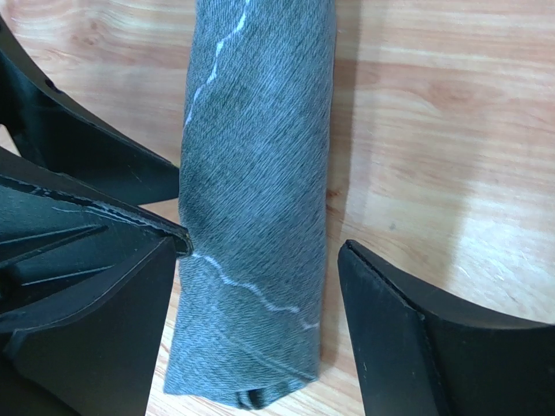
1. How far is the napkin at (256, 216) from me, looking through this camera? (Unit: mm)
162 mm.
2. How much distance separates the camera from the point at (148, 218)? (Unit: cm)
14.1 cm.
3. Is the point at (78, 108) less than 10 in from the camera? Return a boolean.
True
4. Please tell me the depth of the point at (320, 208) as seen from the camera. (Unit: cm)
17.1 cm.
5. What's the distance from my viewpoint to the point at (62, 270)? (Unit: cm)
14.3 cm.
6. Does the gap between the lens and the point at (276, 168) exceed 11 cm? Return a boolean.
True
